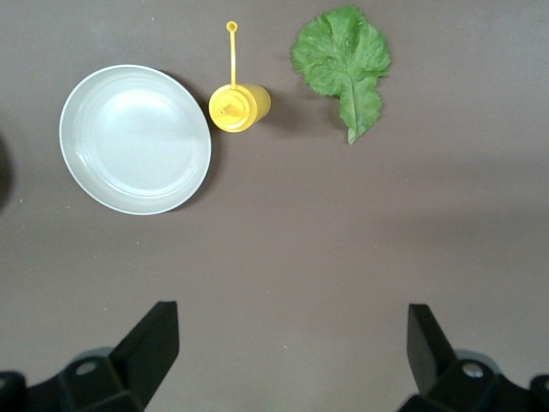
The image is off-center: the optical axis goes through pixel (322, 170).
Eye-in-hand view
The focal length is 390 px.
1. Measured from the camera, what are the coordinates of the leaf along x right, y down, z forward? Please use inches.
[1.0, -5.7, 19.7]
